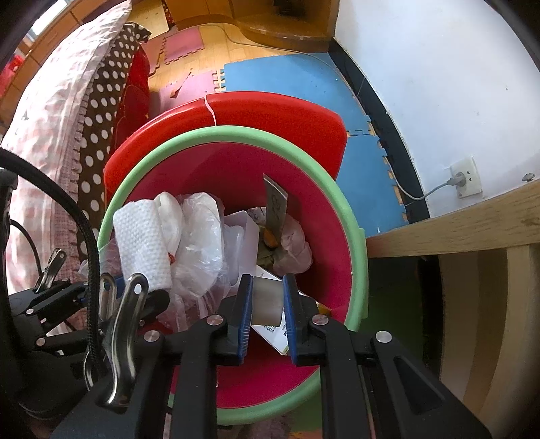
* **deeper of the point at (371, 294) and the point at (296, 395):** point at (371, 294)
* **the point at (278, 297) / the point at (280, 328) distance (metres):** 0.061
* **deeper of the point at (280, 328) and the point at (278, 297):** point at (280, 328)
* **range to the point at (401, 215) (metres):** 0.644
* **true distance the point at (401, 215) to the point at (266, 224) (metres):** 0.615
* **the point at (266, 224)/the point at (368, 353) closer to camera:** point at (368, 353)
* **line length the point at (368, 353) to the point at (371, 294) (metres):** 0.660
